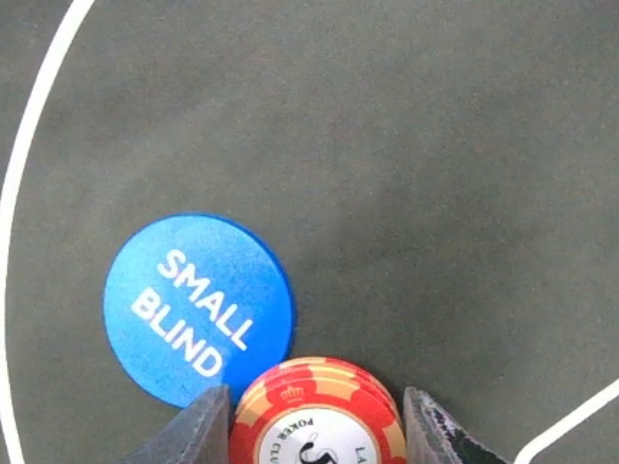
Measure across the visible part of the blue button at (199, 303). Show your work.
True size ≈ 4.9 cm
Edges: (125, 369), (266, 246)
Apparent size = √((266 - 125)² + (369 - 246)²) = 187 px
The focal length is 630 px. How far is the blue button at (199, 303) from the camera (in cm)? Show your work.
Distance from the camera = focal length × true size / apparent size = 630 × 4.9 / 187 = 16.5 cm
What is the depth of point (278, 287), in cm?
15.0
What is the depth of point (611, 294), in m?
0.140
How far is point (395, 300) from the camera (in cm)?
14.9
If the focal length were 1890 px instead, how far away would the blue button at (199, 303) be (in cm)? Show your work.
Distance from the camera = focal length × true size / apparent size = 1890 × 4.9 / 187 = 49.5 cm
